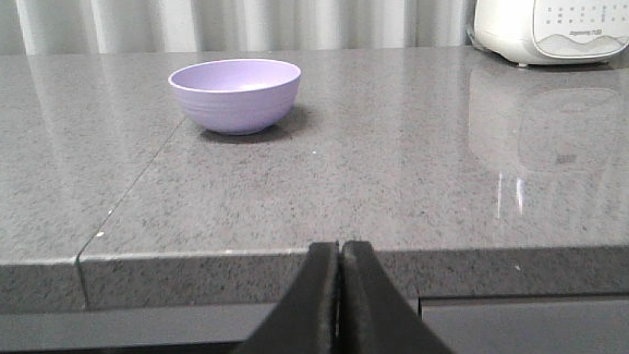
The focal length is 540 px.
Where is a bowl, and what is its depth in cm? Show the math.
Position in the image: (231, 97)
Edges: (176, 96), (294, 96)
Size in the image = 294 - 176 = 118 px
True size ≈ 11.3 cm
Depth = focal length * true size / size in the image = 540 * 11.3 / 118 = 51.7 cm
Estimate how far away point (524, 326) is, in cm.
39.0
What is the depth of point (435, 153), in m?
0.499
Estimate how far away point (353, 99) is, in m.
0.658
